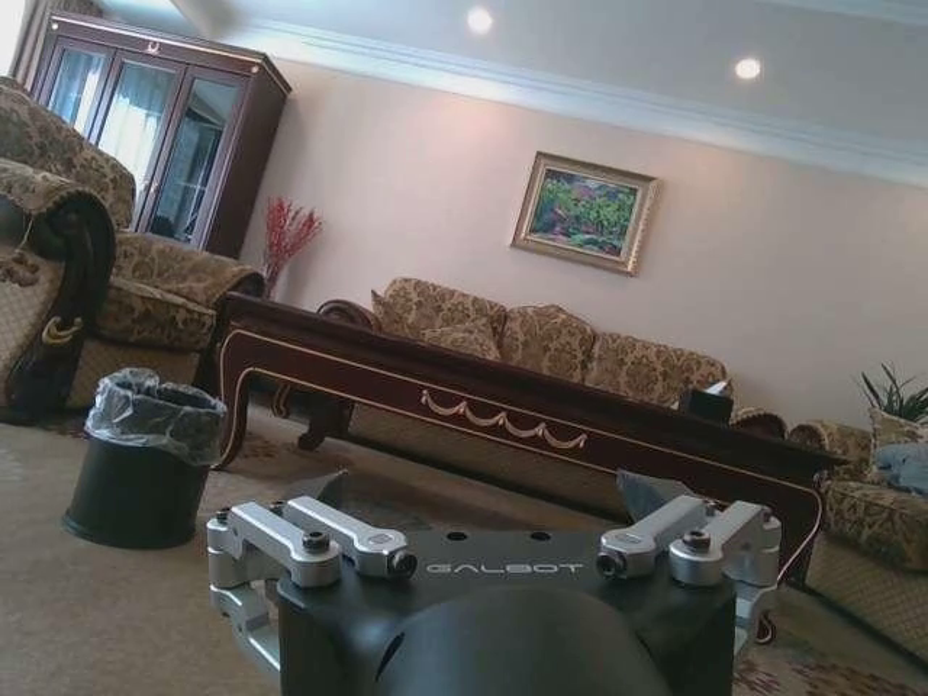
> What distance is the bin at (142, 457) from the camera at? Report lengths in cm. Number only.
96.5
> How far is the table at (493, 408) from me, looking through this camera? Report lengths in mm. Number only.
1511
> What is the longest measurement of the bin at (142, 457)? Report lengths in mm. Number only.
338
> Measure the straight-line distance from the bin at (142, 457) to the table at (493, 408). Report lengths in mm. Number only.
839
